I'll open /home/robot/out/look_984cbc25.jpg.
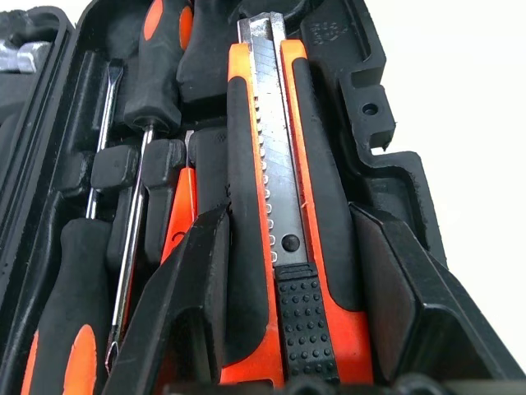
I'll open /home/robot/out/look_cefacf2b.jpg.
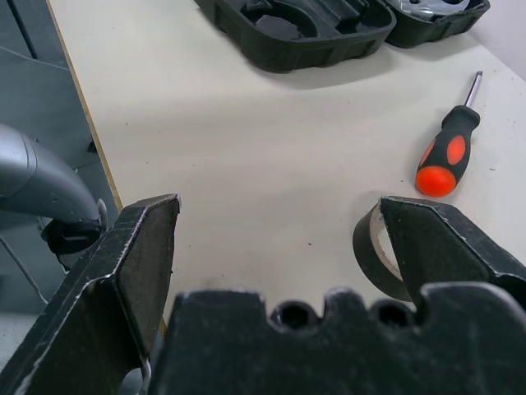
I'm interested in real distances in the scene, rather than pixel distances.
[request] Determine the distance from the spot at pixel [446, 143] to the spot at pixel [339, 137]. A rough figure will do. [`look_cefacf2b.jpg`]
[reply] 3 inches
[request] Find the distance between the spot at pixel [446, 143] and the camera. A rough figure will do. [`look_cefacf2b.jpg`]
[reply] 8 inches
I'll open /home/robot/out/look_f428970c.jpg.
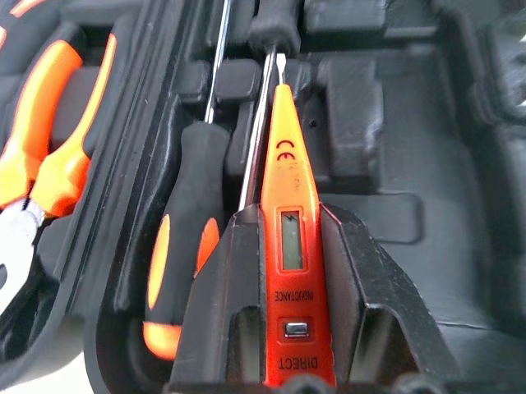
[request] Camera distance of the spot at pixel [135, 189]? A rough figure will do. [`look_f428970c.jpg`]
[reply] 4 inches
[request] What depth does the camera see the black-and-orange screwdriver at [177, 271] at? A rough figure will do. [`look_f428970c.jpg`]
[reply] 4 inches
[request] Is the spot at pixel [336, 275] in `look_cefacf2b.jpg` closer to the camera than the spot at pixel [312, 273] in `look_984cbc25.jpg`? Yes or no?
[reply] no
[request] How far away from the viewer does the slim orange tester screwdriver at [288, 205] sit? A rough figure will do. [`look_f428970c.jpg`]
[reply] 4 inches
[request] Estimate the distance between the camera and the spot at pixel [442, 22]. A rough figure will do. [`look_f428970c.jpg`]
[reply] 5 inches
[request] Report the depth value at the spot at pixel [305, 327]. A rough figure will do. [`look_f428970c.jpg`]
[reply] 3 inches
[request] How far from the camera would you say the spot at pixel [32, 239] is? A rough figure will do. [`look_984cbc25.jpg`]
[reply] 5 inches
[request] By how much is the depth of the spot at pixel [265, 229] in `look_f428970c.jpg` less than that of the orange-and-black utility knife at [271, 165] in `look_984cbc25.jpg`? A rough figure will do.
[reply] 1 inch
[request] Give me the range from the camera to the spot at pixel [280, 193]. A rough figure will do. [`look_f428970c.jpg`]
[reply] 4 inches
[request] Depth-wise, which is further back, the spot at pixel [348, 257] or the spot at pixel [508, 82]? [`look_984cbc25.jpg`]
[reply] the spot at pixel [508, 82]
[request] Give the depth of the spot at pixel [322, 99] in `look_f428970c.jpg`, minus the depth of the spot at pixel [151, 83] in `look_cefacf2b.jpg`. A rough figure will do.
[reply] -3 inches
